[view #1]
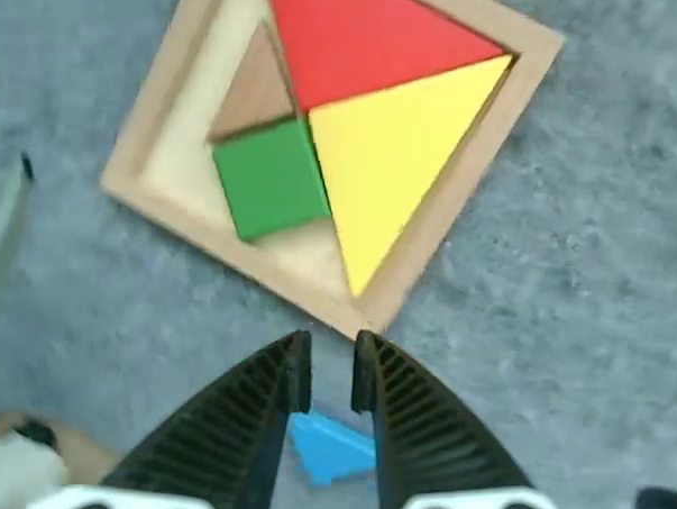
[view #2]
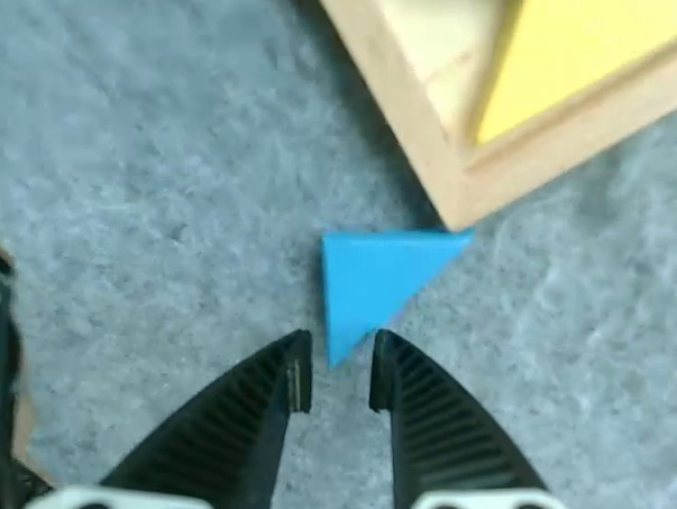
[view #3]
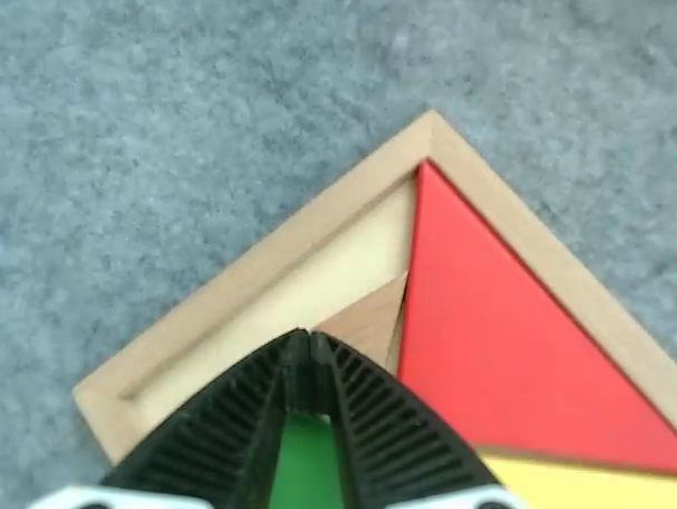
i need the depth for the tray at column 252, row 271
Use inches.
5.1 inches
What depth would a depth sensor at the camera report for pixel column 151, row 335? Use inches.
5.0 inches
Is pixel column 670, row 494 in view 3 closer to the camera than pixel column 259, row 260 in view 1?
Yep
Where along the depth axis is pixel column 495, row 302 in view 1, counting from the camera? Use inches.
6.9 inches
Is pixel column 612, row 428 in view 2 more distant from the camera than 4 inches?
Yep
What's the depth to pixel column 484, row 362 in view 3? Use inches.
4.6 inches
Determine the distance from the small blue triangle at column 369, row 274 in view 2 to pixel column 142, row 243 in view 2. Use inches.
2.2 inches
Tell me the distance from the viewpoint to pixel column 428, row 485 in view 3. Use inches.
3.1 inches
